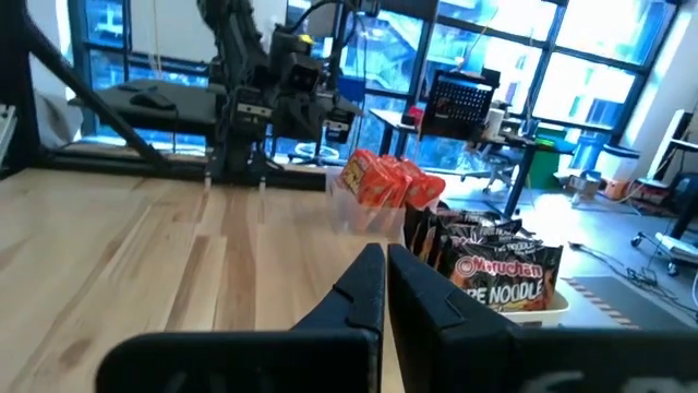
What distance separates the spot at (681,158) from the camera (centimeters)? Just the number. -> 454
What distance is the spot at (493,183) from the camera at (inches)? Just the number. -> 158
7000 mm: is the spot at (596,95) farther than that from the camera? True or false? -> false
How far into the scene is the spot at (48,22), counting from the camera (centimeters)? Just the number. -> 251
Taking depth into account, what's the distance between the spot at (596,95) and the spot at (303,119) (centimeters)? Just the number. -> 532
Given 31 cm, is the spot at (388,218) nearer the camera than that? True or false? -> false
